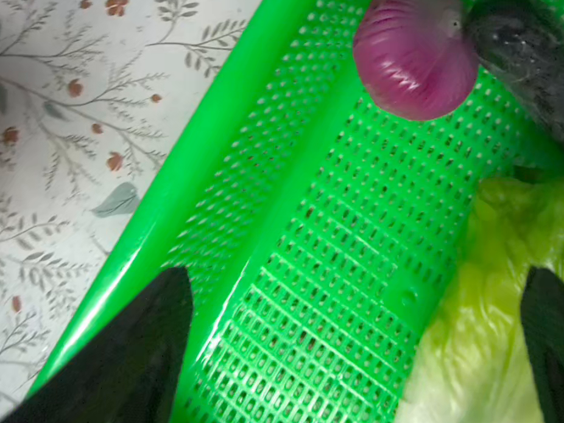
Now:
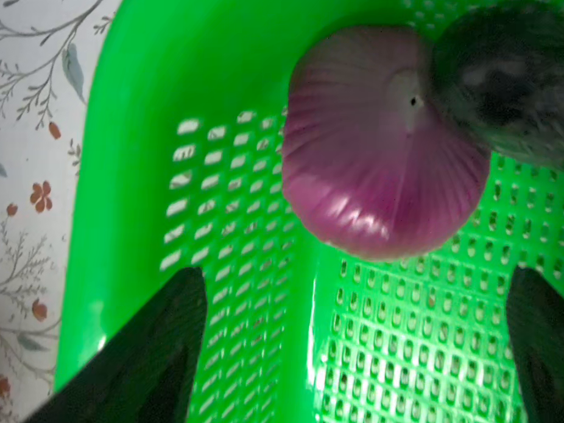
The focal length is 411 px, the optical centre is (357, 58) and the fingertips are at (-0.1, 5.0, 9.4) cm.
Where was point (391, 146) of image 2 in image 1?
[437, 39]
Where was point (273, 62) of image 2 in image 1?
out of view
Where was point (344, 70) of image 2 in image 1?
out of view
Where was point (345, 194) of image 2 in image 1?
[394, 57]
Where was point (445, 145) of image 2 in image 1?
[461, 56]
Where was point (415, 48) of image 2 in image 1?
[459, 1]
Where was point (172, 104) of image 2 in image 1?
out of view
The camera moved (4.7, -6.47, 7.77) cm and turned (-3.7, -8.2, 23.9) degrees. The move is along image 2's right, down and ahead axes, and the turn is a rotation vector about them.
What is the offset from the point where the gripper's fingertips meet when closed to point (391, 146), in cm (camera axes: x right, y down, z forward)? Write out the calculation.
In image 1: (437, 39)
Lens distortion: small
Corrected for the turn = (437, 39) rotated by (3.7, 8.2, -23.9) degrees = (478, -33)
Shift in y = -33 - 146 = -179 px
Pixels from centre = -33 - 58 = -91 px
Depth = (focal length × move down - pixels from centre × move ahead) / shift = (411 × (-6.47) - (-91) × 7.77) / (-179) = (-2659.17 - (-707.07)) / (-179) = -1952.1 / (-179) = 10.9 cm
Right of the camera = (x - centre x) × depth / focal length = (391 - 357) × 10.9 / 411 = 0.9 cm
Down from the camera = (y - centre y) × depth / focal length = (146 - 58) × 10.9 / 411 = 2.3 cm
From the fingertips = (right, down, depth) - fingertips = (0.9, 2.3, 10.9) - (-0.1, 5.0, 9.4) = (1.0, -2.7, 1.5) cm
Between the fingers? no
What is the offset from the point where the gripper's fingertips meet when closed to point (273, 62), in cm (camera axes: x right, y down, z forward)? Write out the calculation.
In image 1: out of view, so can't triangulate
Depth by eye ≈ 13.1 cm
Right of the camera = (x - centre x) × depth / focal length = (273 - 357) × 13.1 / 411 = -2.7 cm
Down from the camera = (y - centre y) × depth / focal length = (62 - 58) × 13.1 / 411 = 0.1 cm
From the fingertips = (right, down, depth) - fingertips = (-2.7, 0.1, 13.1) - (-0.1, 5.0, 9.4) = (-2.6, -4.9, 3.7) cm
Between the fingers? no
